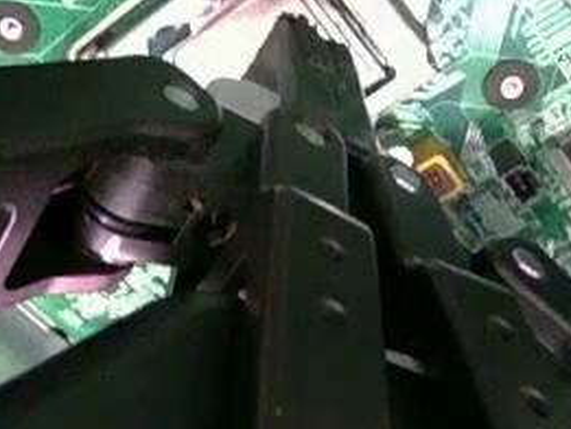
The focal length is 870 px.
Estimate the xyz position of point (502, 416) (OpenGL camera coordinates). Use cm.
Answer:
(2.0, -1.9, -8.4)

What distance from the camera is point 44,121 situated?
95 mm

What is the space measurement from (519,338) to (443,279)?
0.42 inches

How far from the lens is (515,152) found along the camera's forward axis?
7.75 inches

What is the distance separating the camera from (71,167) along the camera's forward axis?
0.100 meters

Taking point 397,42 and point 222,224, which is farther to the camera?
point 397,42

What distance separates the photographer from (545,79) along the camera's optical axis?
0.187 meters

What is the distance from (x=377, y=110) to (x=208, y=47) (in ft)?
0.125

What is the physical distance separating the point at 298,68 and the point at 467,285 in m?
0.054

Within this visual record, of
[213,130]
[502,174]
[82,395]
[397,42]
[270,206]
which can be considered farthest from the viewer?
[502,174]

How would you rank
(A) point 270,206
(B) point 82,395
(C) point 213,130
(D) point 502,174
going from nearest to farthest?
(B) point 82,395, (A) point 270,206, (C) point 213,130, (D) point 502,174

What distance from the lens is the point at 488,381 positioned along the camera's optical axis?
0.290 feet

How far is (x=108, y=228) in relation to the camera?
0.111 meters

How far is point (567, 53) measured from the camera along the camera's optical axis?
183mm

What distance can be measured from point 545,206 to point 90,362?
153 millimetres

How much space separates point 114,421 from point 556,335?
0.214 ft

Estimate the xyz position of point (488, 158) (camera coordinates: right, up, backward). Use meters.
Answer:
(0.046, 0.013, -0.198)

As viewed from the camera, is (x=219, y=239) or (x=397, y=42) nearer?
(x=219, y=239)

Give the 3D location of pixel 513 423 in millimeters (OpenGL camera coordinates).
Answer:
(21, -19, -84)

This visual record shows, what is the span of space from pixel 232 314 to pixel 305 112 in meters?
0.049

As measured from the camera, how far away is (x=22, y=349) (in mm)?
221

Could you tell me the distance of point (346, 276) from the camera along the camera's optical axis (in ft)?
0.304
